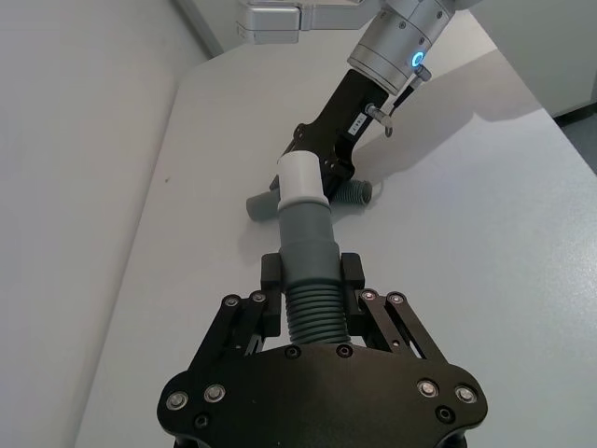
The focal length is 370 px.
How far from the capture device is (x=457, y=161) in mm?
317

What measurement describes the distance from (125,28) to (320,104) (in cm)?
32.7

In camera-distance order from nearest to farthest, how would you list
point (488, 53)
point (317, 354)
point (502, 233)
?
point (317, 354) → point (502, 233) → point (488, 53)

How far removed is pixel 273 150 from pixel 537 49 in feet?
2.560

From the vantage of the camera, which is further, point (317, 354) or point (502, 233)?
point (502, 233)

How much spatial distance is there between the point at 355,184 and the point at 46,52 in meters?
0.360

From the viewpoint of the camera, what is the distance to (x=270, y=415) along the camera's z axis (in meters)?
0.095

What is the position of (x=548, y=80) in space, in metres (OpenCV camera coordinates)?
(0.624, -0.359, 0.902)

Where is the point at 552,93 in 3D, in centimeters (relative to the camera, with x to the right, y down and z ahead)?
(65.3, -33.7, 93.0)

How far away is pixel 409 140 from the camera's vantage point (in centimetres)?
35.1

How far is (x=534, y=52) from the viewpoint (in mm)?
847

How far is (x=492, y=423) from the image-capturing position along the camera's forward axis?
0.683ft

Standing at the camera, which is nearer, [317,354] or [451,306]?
[317,354]

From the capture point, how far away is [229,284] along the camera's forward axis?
335 mm

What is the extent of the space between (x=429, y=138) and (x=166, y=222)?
298mm

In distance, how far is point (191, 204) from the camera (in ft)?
1.403

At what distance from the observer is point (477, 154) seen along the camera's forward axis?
313 millimetres

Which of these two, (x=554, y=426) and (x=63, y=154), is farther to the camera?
(x=63, y=154)

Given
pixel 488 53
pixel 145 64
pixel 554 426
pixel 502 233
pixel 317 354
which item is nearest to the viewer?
pixel 317 354

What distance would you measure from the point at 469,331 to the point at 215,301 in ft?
0.683

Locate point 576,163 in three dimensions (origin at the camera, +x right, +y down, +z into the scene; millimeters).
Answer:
(211, -47, 274)

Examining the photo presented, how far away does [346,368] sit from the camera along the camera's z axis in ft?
0.349

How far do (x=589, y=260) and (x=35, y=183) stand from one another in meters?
0.461
